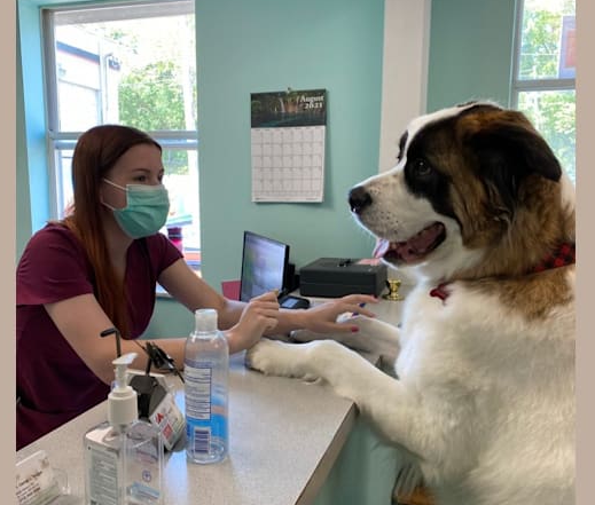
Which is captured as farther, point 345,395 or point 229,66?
point 229,66

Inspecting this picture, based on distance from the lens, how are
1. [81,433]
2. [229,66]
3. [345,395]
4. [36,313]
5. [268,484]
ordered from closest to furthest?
[268,484] → [81,433] → [345,395] → [36,313] → [229,66]

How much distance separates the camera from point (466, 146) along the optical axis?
115 centimetres

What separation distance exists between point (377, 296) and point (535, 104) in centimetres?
153

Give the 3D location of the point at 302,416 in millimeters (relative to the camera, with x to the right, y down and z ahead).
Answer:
(8, 298, 957)

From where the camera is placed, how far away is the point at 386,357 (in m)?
1.41

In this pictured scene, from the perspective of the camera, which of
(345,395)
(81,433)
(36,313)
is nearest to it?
(81,433)

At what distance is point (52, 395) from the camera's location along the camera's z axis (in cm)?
134

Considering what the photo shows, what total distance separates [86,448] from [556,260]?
2.95 ft

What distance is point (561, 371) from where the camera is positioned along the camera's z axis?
0.97 m

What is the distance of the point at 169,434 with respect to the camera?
0.80 metres

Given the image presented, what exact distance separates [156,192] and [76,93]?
2.94m

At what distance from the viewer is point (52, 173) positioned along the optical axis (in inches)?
157

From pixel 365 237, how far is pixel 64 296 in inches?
82.5

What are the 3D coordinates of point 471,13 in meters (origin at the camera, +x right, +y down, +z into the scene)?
(0.89, -1.23, 2.79)

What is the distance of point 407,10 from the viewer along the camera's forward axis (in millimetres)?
2664

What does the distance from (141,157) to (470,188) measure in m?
0.87

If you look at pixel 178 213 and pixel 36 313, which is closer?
pixel 36 313

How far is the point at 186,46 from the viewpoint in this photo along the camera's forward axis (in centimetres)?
364

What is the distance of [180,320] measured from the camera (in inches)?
141

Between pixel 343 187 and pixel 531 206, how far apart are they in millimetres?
2074

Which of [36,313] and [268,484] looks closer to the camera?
[268,484]

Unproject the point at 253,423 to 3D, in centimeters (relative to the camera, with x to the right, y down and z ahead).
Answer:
(-8, 30, 93)
